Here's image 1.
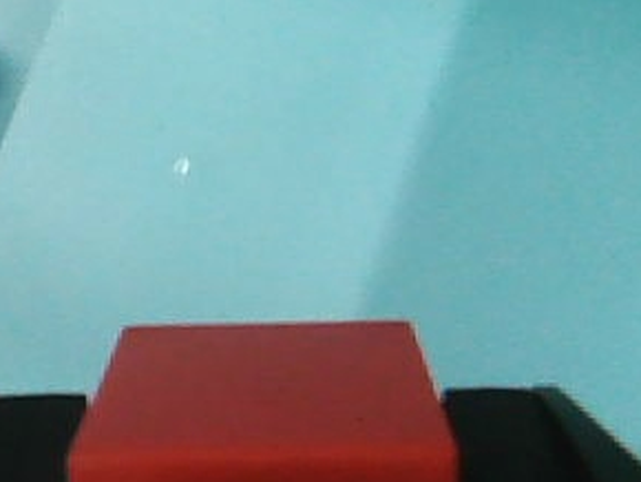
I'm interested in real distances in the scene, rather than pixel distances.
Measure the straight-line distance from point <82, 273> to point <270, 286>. Roughly 5.6cm in a straight line.
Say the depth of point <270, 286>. 32.4cm, roughly.
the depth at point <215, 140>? Looks like 32.8cm.
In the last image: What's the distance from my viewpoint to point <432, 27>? Somewhere near 33.1cm.
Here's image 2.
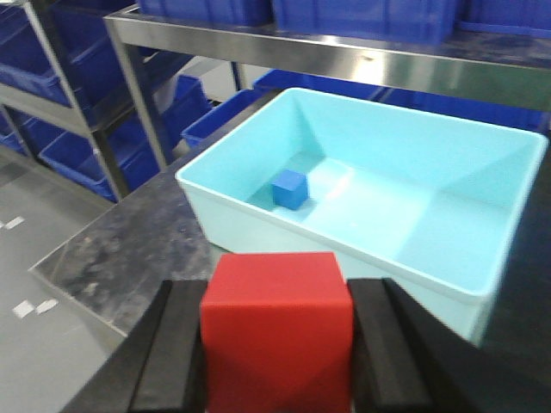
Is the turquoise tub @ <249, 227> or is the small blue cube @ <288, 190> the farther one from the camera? It's the small blue cube.
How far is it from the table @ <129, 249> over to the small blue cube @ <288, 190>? Roughly 21.0cm.
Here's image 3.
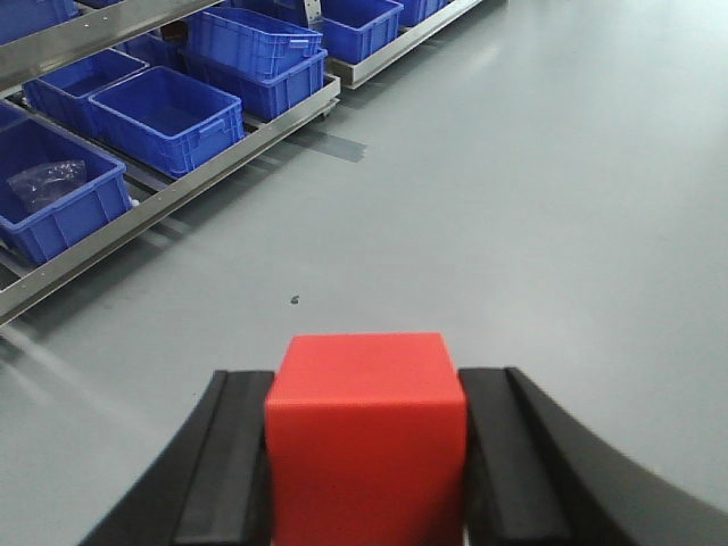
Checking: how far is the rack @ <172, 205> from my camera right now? Depth: 184.5cm.
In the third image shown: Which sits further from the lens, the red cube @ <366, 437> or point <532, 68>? Probably point <532, 68>.
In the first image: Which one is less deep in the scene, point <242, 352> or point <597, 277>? Pretty sure it's point <242, 352>.
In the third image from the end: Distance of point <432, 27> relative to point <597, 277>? Looks like 8.8cm.
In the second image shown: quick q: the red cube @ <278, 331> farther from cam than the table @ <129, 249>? No
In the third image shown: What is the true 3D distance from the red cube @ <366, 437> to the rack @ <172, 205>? Approximately 186.7cm.
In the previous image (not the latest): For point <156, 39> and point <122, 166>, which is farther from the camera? It's point <122, 166>.
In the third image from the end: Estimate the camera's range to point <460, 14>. About 33.1cm.
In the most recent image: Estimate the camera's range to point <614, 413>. Estimated at 124.5cm.
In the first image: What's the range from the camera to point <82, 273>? About 32.5cm.
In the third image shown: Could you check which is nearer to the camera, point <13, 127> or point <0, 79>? Point <0, 79> is nearer.
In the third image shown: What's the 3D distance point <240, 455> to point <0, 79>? Close to 137.3cm.
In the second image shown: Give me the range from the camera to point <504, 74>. Close to 57.8cm.
